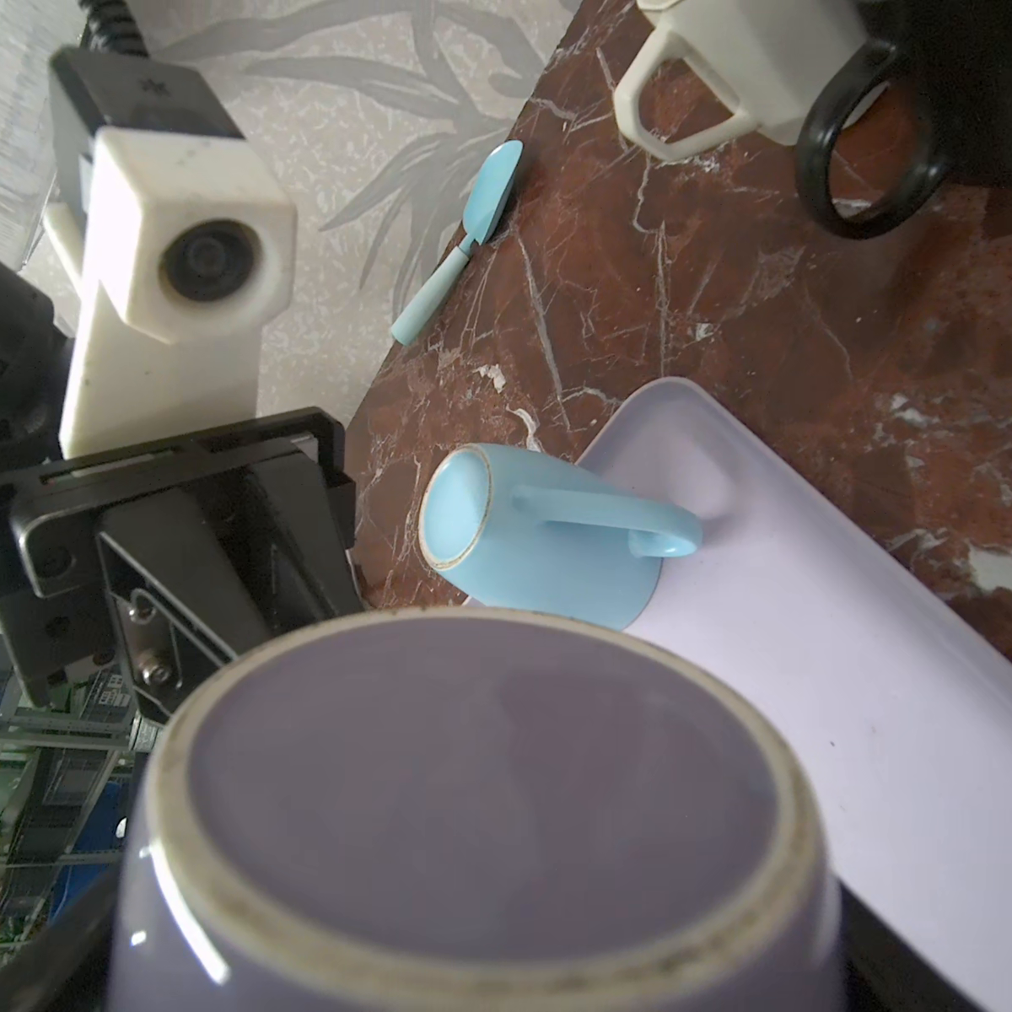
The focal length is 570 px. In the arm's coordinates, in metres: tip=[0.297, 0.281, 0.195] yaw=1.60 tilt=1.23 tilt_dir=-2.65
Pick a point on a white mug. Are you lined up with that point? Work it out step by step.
White mug: at (763, 51)
Going straight down, the gripper lands at: (870, 851)
Offset right in the picture ≈ 0.079 m (measured parallel to the ground, though from here the point appears left of the landing spot)
Offset up in the picture ≈ 0.271 m
Picture right, in the arm's axes = (cos(yaw), sin(yaw)) = (cos(1.60), sin(1.60)) = (-0.029, 1.000)
Picture up, in the arm's axes = (-sin(yaw), cos(yaw)) = (-1.000, -0.029)
Move = offset right · picture right + offset up · picture up = 0.079 · (-0.029, 1.000) + 0.271 · (-1.000, -0.029) = (-0.273, 0.071) m
Goal = tip + move = (0.297, 0.281) + (-0.273, 0.071) = (0.024, 0.352) m
Distance to move = √((-0.273)² + 0.071²) = 0.282 m
Lined up (within 0.02 m)? 0.282 ≥ 0.02, so no
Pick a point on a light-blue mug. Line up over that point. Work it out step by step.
Light-blue mug: at (539, 539)
Going straight down, the gripper lands at: (870, 851)
Offset right in the picture ≈ -0.066 m
Offset up in the picture ≈ 0.113 m
Picture right, in the arm's axes = (cos(yaw), sin(yaw)) = (cos(1.60), sin(1.60)) = (-0.029, 1.000)
Picture up, in the arm's axes = (-sin(yaw), cos(yaw)) = (-1.000, -0.029)
Move = offset right · picture right + offset up · picture up = -0.066 · (-0.029, 1.000) + 0.113 · (-1.000, -0.029) = (-0.111, -0.069) m
Goal = tip + move = (0.297, 0.281) + (-0.111, -0.069) = (0.186, 0.212) m
Distance to move = √((-0.111)² + (-0.069)²) = 0.131 m
Lined up already (within 0.02 m)? 0.131 ≥ 0.02, so no
